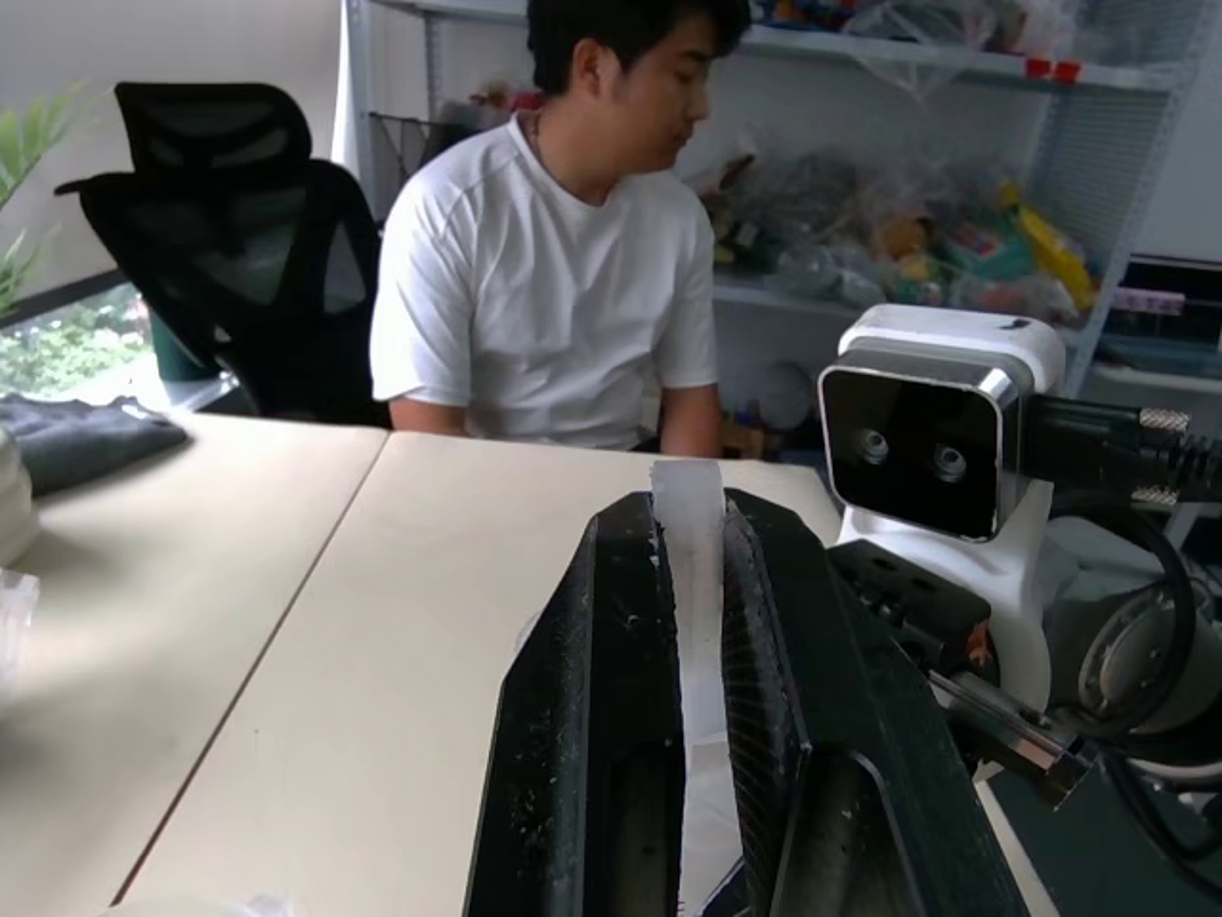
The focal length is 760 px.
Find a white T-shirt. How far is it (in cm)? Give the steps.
Position in the image: (545, 287)
Edges: (383, 266), (711, 302)
Apparent size = √((711 - 383)² + (302 - 266)²) = 330 px
Real size ≈ 40.0 cm
Depth = focal length · real size / apparent size = 760 · 40.0 / 330 = 92.1 cm
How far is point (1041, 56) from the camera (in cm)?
137.6
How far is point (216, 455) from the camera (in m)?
0.598
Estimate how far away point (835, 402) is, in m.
0.164
